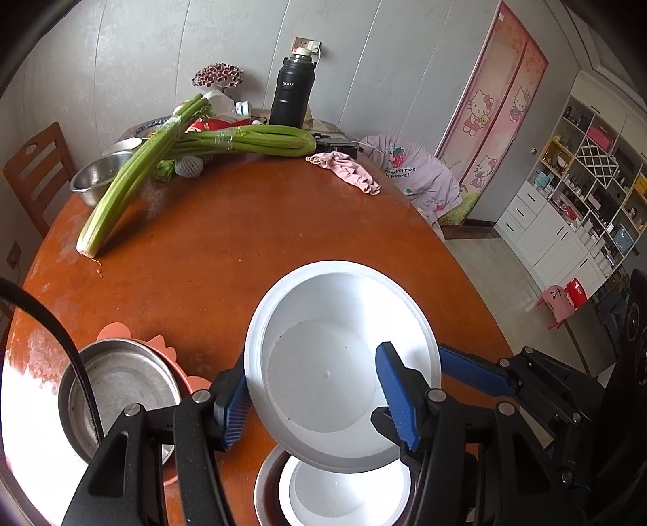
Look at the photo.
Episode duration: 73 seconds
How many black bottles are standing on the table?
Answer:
There is one black bottle on the table.
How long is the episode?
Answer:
73 seconds
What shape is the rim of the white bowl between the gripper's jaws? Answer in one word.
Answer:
Round
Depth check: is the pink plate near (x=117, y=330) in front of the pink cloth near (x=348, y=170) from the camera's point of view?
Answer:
Yes
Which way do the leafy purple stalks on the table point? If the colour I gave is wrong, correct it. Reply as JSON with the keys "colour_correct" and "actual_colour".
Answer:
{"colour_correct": false, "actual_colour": "green"}
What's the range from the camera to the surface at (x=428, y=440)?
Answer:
6.1 centimetres
